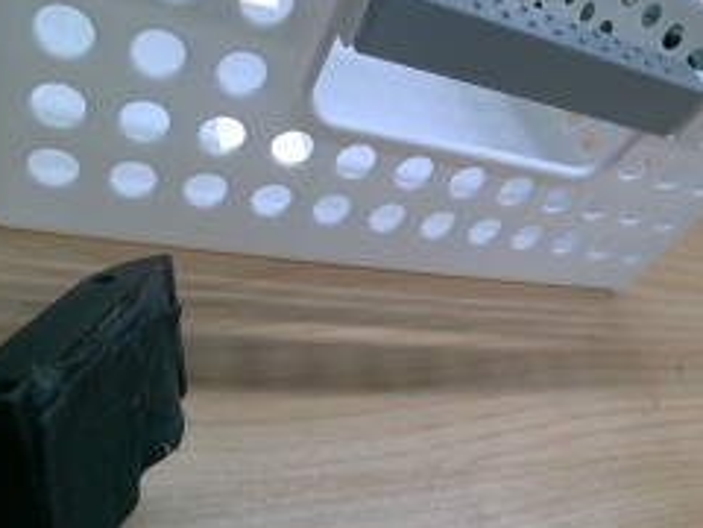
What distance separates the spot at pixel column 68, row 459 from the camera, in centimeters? 6.6 cm
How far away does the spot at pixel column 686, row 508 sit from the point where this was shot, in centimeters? 15.9 cm
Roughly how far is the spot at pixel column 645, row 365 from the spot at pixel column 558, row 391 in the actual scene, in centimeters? 4.4 cm
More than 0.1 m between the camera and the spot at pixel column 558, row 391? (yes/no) yes
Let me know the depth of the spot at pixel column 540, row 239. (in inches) 7.1 in
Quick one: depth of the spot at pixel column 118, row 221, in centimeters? 14.7 cm
